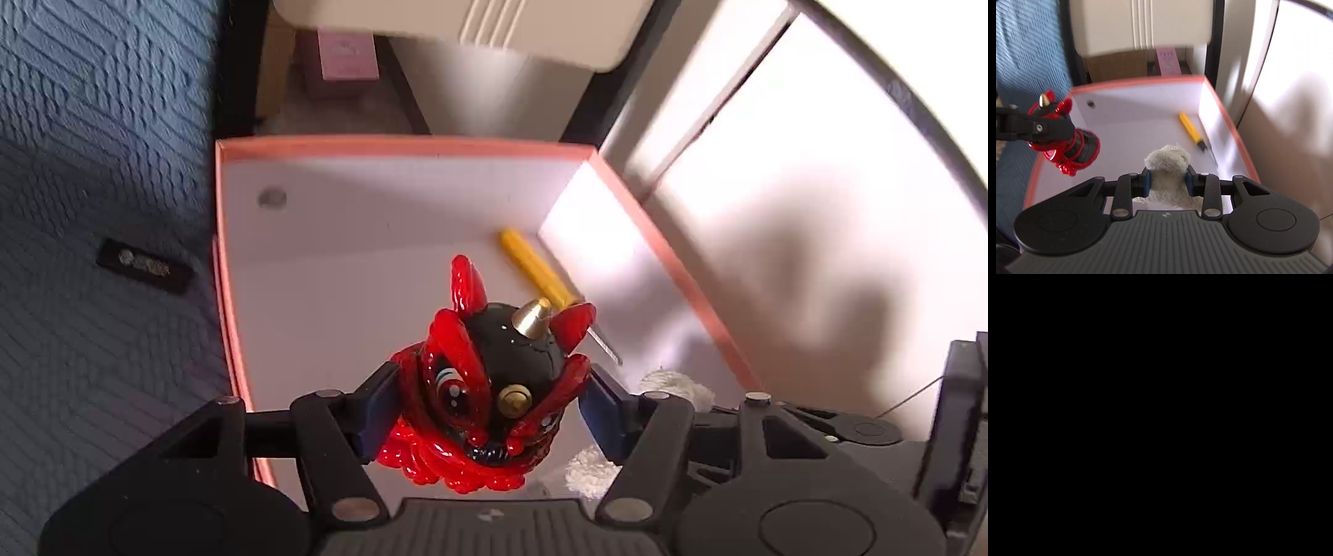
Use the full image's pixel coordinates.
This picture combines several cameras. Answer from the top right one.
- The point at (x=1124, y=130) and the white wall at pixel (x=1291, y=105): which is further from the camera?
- The point at (x=1124, y=130).
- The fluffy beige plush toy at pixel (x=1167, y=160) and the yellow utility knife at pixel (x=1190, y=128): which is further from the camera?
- The yellow utility knife.
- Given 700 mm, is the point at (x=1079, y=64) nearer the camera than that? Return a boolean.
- True
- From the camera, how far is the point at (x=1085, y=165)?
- 15.0 cm.
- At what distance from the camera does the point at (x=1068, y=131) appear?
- 12.3 cm.
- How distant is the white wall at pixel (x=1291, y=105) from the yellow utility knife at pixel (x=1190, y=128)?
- 24.4 cm.
